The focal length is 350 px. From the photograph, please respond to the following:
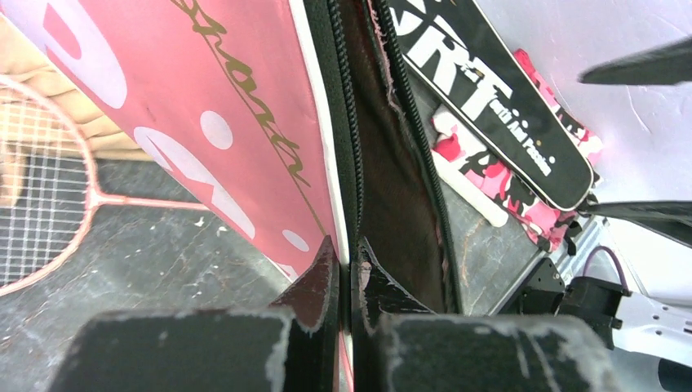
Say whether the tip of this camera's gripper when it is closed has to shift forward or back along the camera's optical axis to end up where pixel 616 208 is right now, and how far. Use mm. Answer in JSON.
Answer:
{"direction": "forward", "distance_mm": 43}

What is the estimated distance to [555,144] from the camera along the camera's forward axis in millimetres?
580

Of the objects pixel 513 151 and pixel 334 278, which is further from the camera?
pixel 513 151

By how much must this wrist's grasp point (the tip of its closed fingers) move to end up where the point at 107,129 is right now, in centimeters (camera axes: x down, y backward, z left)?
(-8.2, -17.7, 22.6)

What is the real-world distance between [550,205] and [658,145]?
0.690ft

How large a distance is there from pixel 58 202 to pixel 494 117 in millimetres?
562

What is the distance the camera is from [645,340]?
1.375 ft

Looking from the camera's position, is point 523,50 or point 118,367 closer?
point 118,367

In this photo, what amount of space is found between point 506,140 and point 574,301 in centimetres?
25.3

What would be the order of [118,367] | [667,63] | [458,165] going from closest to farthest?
[118,367] → [667,63] → [458,165]

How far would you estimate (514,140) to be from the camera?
557 millimetres

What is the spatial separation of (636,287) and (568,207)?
0.345m

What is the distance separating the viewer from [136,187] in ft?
1.200

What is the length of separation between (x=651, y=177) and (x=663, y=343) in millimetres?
348

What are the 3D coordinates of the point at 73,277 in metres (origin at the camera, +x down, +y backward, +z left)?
(0.076, -0.332, 0.265)

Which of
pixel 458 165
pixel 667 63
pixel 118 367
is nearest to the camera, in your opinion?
pixel 118 367

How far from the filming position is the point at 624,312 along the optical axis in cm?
44.2

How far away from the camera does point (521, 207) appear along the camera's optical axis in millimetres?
593

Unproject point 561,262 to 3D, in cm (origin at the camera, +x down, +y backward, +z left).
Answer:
(12.0, -64.3, -38.6)

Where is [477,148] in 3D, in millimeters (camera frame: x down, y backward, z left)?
(-78, -561, -201)

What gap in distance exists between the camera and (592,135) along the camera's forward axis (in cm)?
65.1

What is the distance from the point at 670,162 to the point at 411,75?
46.9 cm

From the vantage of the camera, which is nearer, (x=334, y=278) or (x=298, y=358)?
(x=298, y=358)

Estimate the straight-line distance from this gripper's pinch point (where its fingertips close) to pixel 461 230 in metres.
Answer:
0.440

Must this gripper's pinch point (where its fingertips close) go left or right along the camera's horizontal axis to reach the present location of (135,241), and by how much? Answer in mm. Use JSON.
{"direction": "left", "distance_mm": 220}

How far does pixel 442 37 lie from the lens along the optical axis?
1.742 ft

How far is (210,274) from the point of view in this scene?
386 millimetres
